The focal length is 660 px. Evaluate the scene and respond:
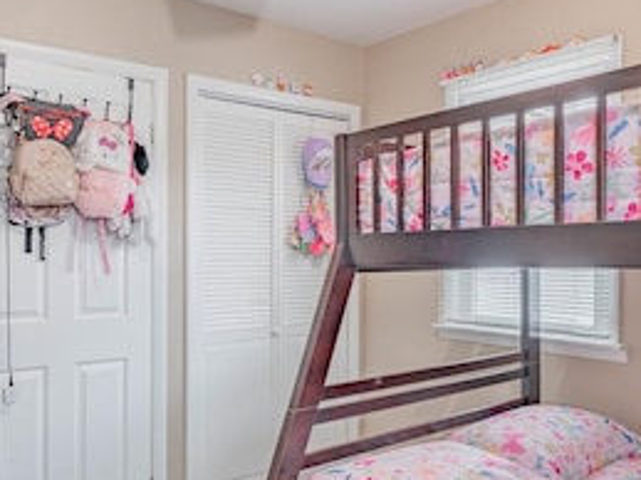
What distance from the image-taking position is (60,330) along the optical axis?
283 cm

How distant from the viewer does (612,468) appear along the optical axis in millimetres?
2165

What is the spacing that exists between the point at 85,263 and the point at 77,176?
380 millimetres

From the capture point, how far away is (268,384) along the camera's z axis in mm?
3468

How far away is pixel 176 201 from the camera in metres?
3.15

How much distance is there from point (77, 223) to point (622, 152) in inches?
88.0

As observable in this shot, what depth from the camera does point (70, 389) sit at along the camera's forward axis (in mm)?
2839

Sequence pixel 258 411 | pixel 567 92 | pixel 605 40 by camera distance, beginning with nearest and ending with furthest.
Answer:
pixel 567 92 → pixel 605 40 → pixel 258 411

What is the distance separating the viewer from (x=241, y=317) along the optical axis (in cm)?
338

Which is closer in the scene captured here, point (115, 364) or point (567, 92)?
point (567, 92)

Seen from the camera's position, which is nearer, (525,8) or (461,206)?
(461,206)

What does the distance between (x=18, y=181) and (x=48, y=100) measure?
0.40m

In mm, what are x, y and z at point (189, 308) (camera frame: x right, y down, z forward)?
(-608, 332, 3162)

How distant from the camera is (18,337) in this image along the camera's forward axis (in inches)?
108

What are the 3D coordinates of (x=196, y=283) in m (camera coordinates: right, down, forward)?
(-0.58, 0.22, 3.19)

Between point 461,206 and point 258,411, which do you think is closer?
point 461,206

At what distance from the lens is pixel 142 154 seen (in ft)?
9.81

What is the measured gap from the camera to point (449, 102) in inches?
132

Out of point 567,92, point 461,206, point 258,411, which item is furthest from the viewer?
point 258,411

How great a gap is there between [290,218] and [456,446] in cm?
185

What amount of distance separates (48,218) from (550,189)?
2.02 meters

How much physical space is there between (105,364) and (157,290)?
393 millimetres

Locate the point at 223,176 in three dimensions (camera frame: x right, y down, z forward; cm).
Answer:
(-46, -30, 333)
